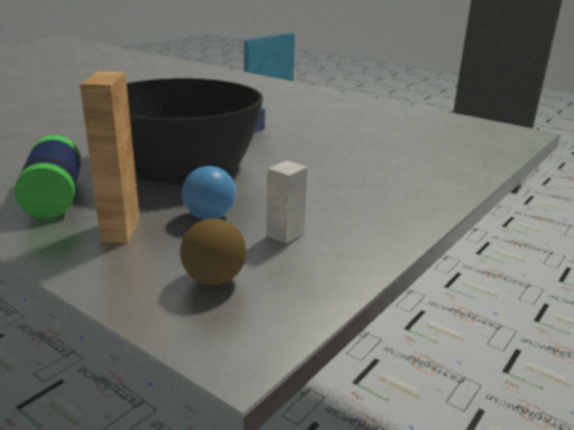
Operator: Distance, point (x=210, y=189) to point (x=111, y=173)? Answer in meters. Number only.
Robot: 0.12
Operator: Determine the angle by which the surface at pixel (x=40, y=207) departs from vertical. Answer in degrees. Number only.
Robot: 0
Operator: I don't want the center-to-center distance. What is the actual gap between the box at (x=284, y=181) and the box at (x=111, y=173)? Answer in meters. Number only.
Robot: 0.16
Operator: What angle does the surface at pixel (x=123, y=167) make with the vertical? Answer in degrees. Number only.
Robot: 1
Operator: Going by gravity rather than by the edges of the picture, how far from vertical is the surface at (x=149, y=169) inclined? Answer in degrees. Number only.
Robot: 25
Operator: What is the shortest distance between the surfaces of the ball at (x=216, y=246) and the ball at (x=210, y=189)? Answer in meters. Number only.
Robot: 0.08
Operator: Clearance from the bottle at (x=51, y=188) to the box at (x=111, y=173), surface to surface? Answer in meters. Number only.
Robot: 0.05
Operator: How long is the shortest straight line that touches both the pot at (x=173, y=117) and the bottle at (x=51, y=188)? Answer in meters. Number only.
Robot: 0.04
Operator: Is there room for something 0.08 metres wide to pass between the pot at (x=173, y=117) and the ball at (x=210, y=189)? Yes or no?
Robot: No
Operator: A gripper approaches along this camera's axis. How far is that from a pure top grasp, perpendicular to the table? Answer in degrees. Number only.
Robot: 64
